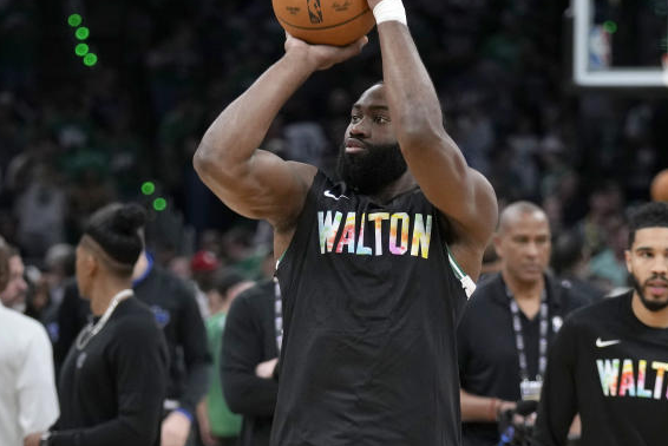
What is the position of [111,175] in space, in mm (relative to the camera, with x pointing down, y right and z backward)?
(-531, -2474, -37341)

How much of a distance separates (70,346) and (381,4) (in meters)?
6.97

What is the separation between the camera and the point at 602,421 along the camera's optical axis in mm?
11727

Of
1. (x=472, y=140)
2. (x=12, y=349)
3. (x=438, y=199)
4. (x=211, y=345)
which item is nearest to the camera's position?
(x=438, y=199)

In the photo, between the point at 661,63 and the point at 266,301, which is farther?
the point at 661,63

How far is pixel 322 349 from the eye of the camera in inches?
356

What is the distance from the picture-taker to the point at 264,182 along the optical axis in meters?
9.09

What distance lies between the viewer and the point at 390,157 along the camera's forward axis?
30.9 feet

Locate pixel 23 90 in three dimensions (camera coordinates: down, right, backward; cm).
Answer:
(-161, -378, -4088)

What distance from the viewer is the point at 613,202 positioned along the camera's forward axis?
107 ft

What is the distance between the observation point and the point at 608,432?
11.7 meters

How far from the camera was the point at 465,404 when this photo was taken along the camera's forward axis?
539 inches

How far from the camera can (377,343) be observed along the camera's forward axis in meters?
8.98

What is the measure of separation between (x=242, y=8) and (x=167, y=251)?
12.2 metres

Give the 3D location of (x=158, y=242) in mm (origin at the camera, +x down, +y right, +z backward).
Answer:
(183, -1641, -31424)

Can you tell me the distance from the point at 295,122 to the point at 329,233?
103 feet

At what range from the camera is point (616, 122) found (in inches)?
1497

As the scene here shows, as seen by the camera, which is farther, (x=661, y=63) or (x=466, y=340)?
(x=661, y=63)

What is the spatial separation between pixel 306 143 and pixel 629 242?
25255 millimetres

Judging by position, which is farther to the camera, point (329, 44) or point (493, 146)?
point (493, 146)

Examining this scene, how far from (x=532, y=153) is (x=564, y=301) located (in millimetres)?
22364

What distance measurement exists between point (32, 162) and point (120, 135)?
9.14ft

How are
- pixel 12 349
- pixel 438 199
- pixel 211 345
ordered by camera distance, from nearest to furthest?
1. pixel 438 199
2. pixel 12 349
3. pixel 211 345
